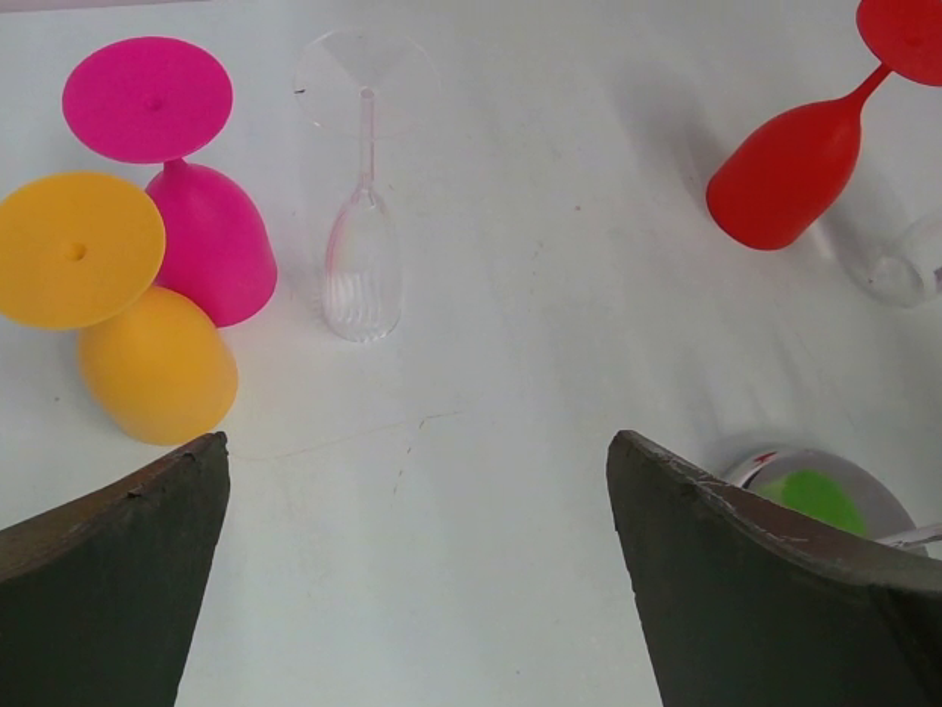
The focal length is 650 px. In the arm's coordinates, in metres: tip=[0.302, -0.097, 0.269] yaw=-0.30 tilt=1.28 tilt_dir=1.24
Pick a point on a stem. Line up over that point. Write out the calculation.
Stem: pixel (367, 91)
Where the gripper would land: (381, 569)
Error right in the image ~ -0.015 m
Error up in the image ~ 0.169 m
Image right, in the arm's axes = (cos(yaw), sin(yaw)) = (cos(-0.30), sin(-0.30)) = (0.955, -0.296)
Image up, in the arm's axes = (-sin(yaw), cos(yaw)) = (0.296, 0.955)
Move = error right * image right + error up * image up = -0.015 * (0.955, -0.296) + 0.169 * (0.296, 0.955) = (0.036, 0.166) m
New position = tip + move = (0.302, -0.097) + (0.036, 0.166) = (0.338, 0.069) m
Distance to move = sqrt(0.036**2 + 0.166**2) = 0.170 m
Lined up before the move (within 0.02 m)? 0.170 >= 0.02, so no
